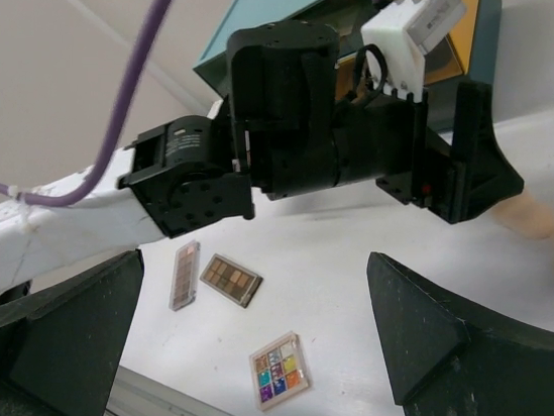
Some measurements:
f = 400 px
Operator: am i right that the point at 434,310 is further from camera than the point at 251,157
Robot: No
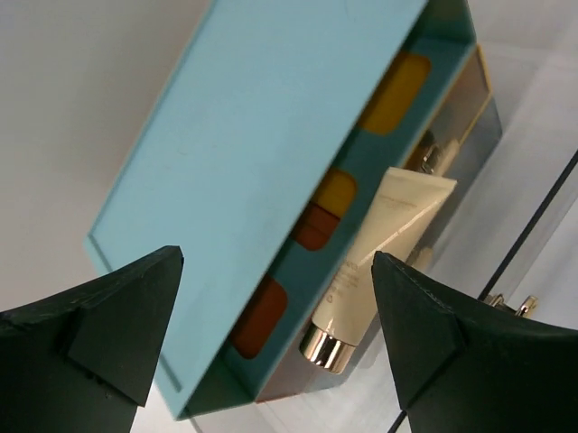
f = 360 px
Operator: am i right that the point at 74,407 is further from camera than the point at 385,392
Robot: No
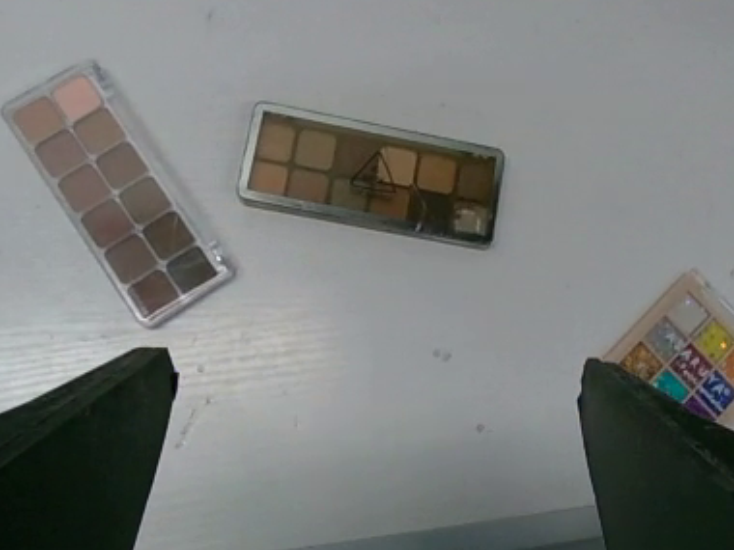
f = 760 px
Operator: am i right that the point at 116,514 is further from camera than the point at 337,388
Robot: No
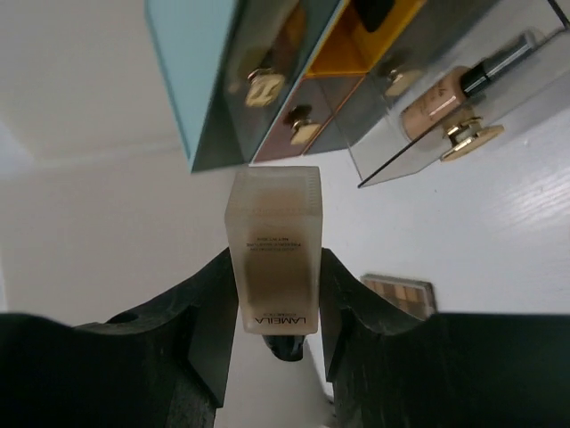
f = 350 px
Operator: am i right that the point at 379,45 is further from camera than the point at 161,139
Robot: No
